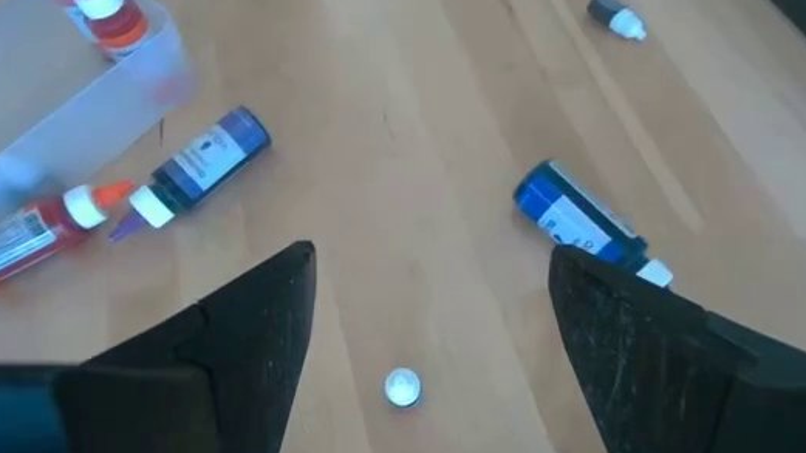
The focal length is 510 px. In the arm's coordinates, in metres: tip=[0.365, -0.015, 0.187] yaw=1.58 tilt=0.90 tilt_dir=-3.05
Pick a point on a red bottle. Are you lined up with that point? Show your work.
Red bottle: at (11, 248)
Going straight down, the gripper lands at: (442, 405)
Gap right in the image ≈ -0.263 m
Gap up in the image ≈ 0.088 m
Image right, in the arm's axes = (cos(yaw), sin(yaw)) = (cos(1.58), sin(1.58)) = (-0.009, 1.000)
Image up, in the arm's axes = (-sin(yaw), cos(yaw)) = (-1.000, -0.009)
Move = gap right · image right + gap up · image up = -0.263 · (-0.009, 1.000) + 0.088 · (-1.000, -0.009) = (-0.086, -0.264) m
Goal = tip + move = (0.365, -0.015) + (-0.086, -0.264) = (0.279, -0.279) m
Length of the move = √((-0.086)² + (-0.264)²) = 0.278 m
Lined up (within 0.02 m)? 0.278 ≥ 0.02, so no
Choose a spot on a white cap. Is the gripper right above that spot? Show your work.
White cap: at (401, 387)
Going straight down, the gripper lands at: (442, 405)
Gap right in the image ≈ -0.020 m
Gap up in the image ≈ 0.003 m
Image right, in the arm's axes = (cos(yaw), sin(yaw)) = (cos(1.58), sin(1.58)) = (-0.009, 1.000)
Image up, in the arm's axes = (-sin(yaw), cos(yaw)) = (-1.000, -0.009)
Move = gap right · image right + gap up · image up = -0.020 · (-0.009, 1.000) + 0.003 · (-1.000, -0.009) = (-0.003, -0.020) m
Goal = tip + move = (0.365, -0.015) + (-0.003, -0.020) = (0.362, -0.035) m
Length of the move = √((-0.003)² + (-0.020)²) = 0.02022 m
Lined up (within 0.02 m)? 0.02022 ≥ 0.02, so no
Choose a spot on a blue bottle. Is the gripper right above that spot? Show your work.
Blue bottle: at (584, 229)
Going straight down, the gripper lands at: (442, 405)
Gap right in the image ≈ 0.085 m
Gap up in the image ≈ 0.086 m
Image right, in the arm's axes = (cos(yaw), sin(yaw)) = (cos(1.58), sin(1.58)) = (-0.009, 1.000)
Image up, in the arm's axes = (-sin(yaw), cos(yaw)) = (-1.000, -0.009)
Move = gap right · image right + gap up · image up = 0.085 · (-0.009, 1.000) + 0.086 · (-1.000, -0.009) = (-0.087, 0.084) m
Goal = tip + move = (0.365, -0.015) + (-0.087, 0.084) = (0.278, 0.069) m
Length of the move = √((-0.087)² + 0.084²) = 0.121 m
Lined up (within 0.02 m)? 0.121 ≥ 0.02, so no
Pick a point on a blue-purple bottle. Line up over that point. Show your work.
Blue-purple bottle: at (203, 160)
Going straight down, the gripper lands at: (442, 405)
Gap right in the image ≈ -0.146 m
Gap up in the image ≈ 0.143 m
Image right, in the arm's axes = (cos(yaw), sin(yaw)) = (cos(1.58), sin(1.58)) = (-0.009, 1.000)
Image up, in the arm's axes = (-sin(yaw), cos(yaw)) = (-1.000, -0.009)
Move = gap right · image right + gap up · image up = -0.146 · (-0.009, 1.000) + 0.143 · (-1.000, -0.009) = (-0.142, -0.147) m
Goal = tip + move = (0.365, -0.015) + (-0.142, -0.147) = (0.223, -0.162) m
Length of the move = √((-0.142)² + (-0.147)²) = 0.204 m
Lined up already (within 0.02 m)? 0.204 ≥ 0.02, so no
